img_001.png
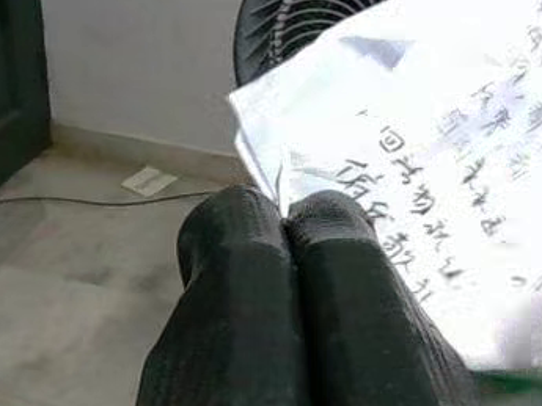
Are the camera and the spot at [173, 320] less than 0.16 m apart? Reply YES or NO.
YES
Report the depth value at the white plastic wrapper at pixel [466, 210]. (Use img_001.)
The camera's distance to the white plastic wrapper at pixel [466, 210] comes out to 0.126 m.
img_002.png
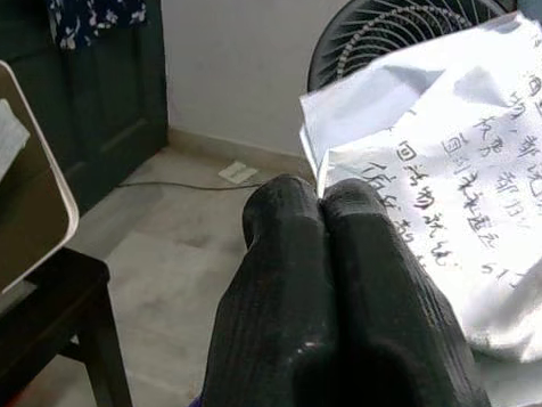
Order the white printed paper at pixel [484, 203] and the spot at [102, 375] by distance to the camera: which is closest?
Between the white printed paper at pixel [484, 203] and the spot at [102, 375], the lens is nearest to the white printed paper at pixel [484, 203].
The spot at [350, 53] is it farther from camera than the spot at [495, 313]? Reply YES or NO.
YES
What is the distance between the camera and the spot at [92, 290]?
The camera sees the spot at [92, 290] at a depth of 0.588 m.
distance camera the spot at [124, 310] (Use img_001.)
Along the camera's viewing axis, the spot at [124, 310] is 1.106 m out.
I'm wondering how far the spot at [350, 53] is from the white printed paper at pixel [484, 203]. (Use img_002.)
The distance from the white printed paper at pixel [484, 203] to the spot at [350, 53] is 0.449 m.
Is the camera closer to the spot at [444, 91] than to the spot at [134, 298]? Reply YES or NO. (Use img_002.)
YES
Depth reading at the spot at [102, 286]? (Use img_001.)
The camera's distance to the spot at [102, 286] comes out to 1.150 m.
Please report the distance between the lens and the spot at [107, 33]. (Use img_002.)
The spot at [107, 33] appears at a camera distance of 1.154 m.
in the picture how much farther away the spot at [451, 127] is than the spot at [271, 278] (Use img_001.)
Relative to the camera, the spot at [451, 127] is deeper than the spot at [271, 278] by 0.054 m.
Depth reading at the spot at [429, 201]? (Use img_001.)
From where the picture was taken, the spot at [429, 201] is about 0.123 m away.
